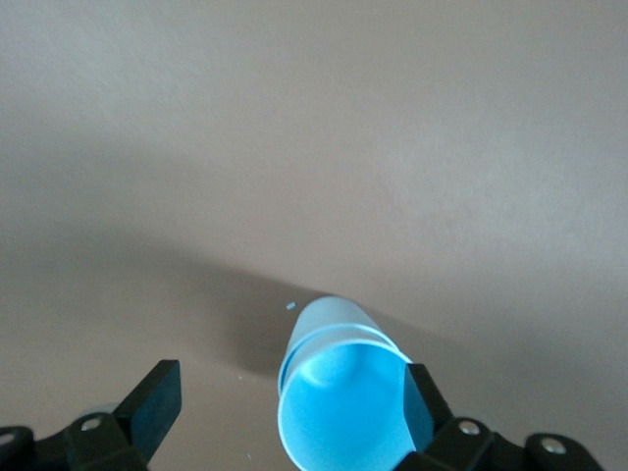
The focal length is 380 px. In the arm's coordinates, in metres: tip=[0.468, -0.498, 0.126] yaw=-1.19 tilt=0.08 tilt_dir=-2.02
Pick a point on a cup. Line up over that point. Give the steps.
Cup: pixel (340, 422)
Where the gripper would land: (293, 362)
Error right in the picture ≈ 0.027 m
Error up in the picture ≈ -0.062 m
Picture right, in the arm's axes = (cos(yaw), sin(yaw)) = (cos(-1.19), sin(-1.19)) = (0.372, -0.928)
Picture up, in the arm's axes = (-sin(yaw), cos(yaw)) = (0.928, 0.372)
Move = error right · picture right + error up · picture up = 0.027 · (0.372, -0.928) + (-0.062) · (0.928, 0.372) = (-0.047, -0.048) m
Goal = tip + move = (0.468, -0.498) + (-0.047, -0.048) = (0.421, -0.546) m
Distance to move = √((-0.047)² + (-0.048)²) = 0.067 m
Lined up before the move (within 0.02 m)? 0.067 ≥ 0.02, so no
